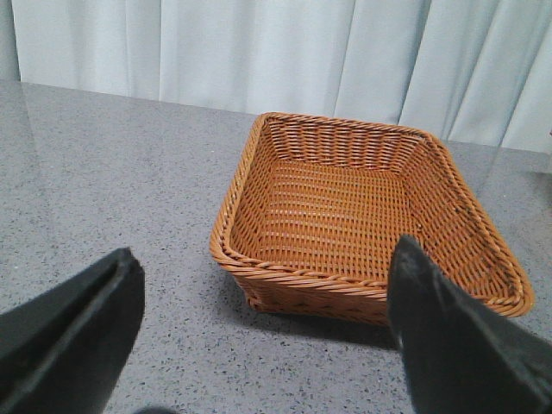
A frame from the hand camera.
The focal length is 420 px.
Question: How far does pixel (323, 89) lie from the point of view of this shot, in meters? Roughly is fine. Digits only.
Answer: 0.74

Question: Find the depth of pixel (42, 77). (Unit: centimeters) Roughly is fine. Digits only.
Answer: 77

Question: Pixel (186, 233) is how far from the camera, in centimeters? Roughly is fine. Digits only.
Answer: 44

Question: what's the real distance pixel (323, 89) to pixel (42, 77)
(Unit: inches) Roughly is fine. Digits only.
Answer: 20

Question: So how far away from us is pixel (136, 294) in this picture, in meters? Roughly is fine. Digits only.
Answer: 0.10

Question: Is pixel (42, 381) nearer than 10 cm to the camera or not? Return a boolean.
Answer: true

